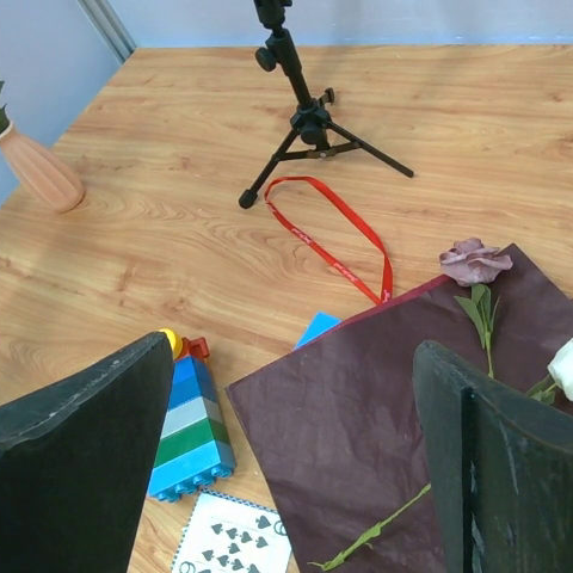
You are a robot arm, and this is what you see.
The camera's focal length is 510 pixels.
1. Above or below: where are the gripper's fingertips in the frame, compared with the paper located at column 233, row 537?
The gripper's fingertips appear above the paper located at column 233, row 537 in the frame.
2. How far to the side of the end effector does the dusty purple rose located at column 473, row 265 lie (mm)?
For the dusty purple rose located at column 473, row 265: 134 millimetres to the right.
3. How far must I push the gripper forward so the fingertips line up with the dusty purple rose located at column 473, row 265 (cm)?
19.0 centimetres more.
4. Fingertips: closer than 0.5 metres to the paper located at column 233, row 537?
Yes.
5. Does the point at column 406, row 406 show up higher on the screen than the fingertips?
No.
